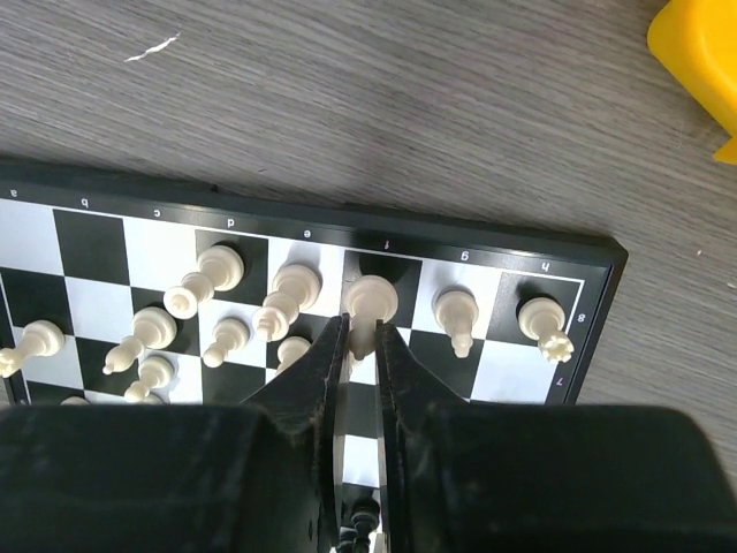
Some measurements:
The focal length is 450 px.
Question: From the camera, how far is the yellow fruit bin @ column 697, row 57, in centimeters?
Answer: 10.6 cm

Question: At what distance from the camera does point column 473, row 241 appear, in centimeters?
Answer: 17.4 cm

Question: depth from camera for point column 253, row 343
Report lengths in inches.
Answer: 8.0 in

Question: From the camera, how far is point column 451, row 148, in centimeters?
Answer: 17.8 cm

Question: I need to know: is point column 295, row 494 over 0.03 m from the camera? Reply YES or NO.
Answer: YES

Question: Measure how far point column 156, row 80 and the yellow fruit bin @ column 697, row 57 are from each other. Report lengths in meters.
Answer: 0.181 m

